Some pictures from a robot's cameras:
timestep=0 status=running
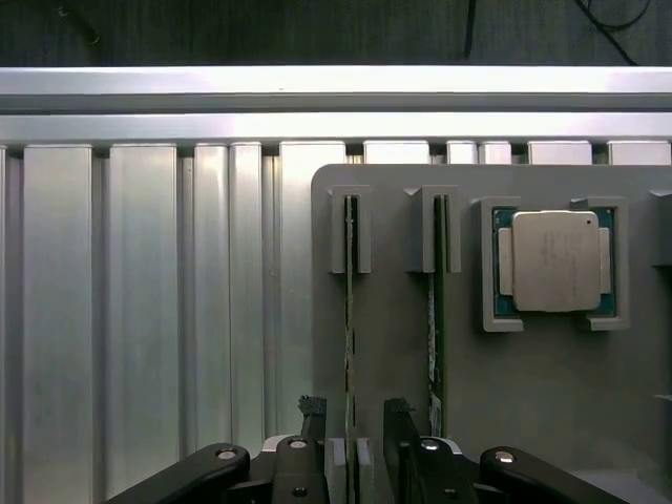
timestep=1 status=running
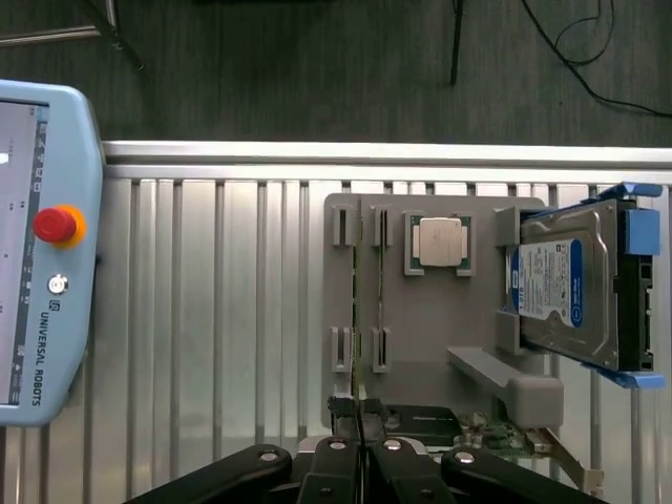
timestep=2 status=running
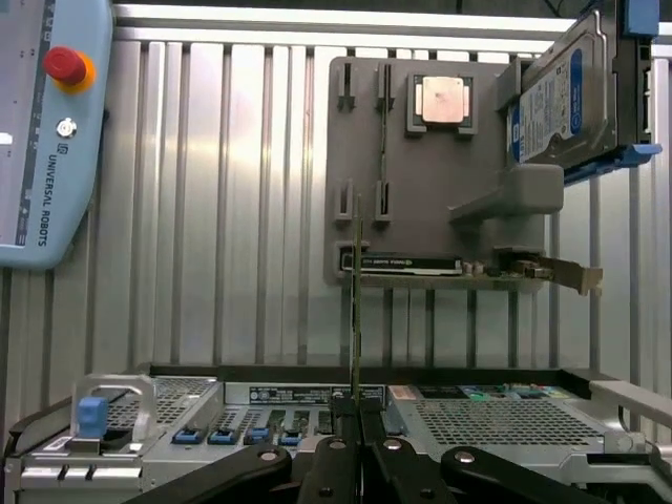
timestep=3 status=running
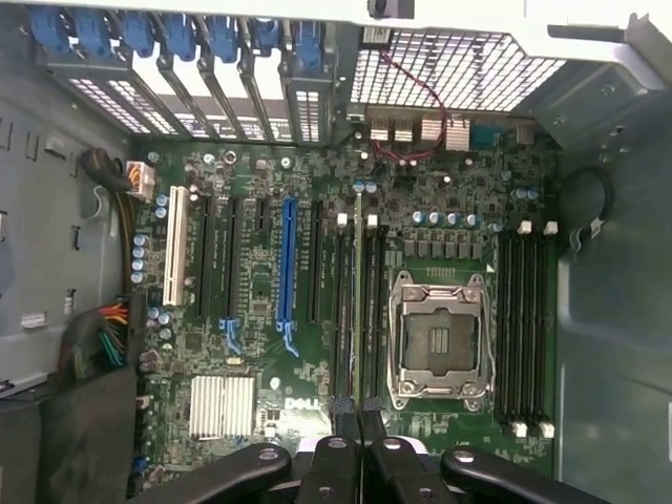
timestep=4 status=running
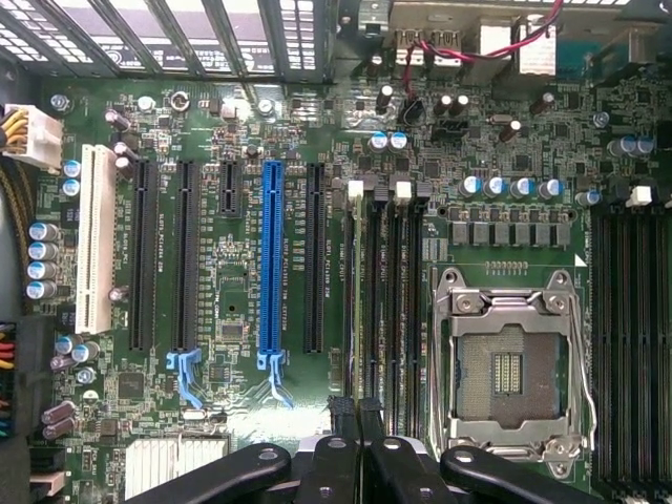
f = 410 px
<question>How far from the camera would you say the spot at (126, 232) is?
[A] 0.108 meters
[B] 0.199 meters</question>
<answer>[B] 0.199 meters</answer>
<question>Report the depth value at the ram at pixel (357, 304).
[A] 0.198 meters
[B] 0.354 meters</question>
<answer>[A] 0.198 meters</answer>
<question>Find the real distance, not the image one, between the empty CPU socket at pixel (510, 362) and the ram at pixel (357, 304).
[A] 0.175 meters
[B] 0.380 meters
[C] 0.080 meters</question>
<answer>[C] 0.080 meters</answer>
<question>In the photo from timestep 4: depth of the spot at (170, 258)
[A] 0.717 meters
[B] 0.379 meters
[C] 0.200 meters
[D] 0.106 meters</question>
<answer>[C] 0.200 meters</answer>
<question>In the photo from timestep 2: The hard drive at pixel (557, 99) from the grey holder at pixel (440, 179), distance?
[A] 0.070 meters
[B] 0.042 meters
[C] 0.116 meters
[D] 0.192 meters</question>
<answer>[C] 0.116 meters</answer>
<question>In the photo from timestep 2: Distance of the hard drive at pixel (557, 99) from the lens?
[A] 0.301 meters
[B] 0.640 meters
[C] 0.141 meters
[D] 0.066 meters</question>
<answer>[A] 0.301 meters</answer>
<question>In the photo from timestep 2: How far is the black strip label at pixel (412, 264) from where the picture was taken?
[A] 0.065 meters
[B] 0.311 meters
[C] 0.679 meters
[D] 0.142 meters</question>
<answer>[B] 0.311 meters</answer>
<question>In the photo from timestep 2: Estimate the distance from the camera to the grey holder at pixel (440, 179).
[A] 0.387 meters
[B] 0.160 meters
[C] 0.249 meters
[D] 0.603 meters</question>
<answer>[A] 0.387 meters</answer>
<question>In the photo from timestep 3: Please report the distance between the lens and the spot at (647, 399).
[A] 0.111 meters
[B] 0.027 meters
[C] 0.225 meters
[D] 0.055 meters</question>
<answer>[C] 0.225 meters</answer>
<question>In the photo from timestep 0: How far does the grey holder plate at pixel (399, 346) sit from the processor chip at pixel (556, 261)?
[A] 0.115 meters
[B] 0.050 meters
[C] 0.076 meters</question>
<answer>[C] 0.076 meters</answer>
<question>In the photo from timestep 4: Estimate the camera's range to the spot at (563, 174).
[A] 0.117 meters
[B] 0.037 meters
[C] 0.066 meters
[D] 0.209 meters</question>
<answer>[D] 0.209 meters</answer>
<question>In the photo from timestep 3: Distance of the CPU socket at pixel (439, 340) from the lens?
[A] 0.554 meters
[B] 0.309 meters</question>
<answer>[B] 0.309 meters</answer>
